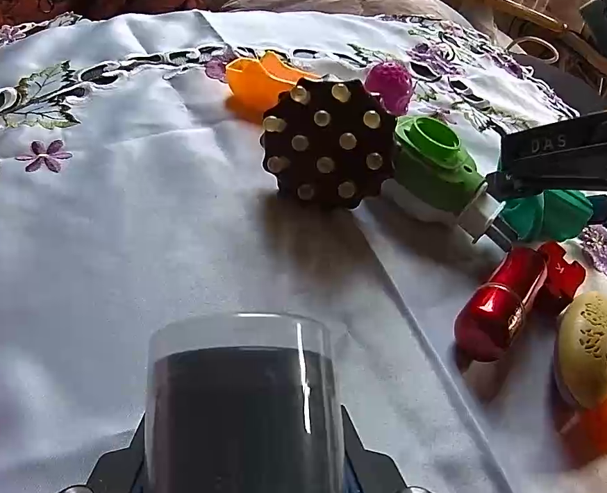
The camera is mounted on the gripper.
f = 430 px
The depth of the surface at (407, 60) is 0.36 metres.
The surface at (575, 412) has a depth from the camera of 0.16 metres.
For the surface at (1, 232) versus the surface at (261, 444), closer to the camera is the surface at (261, 444).
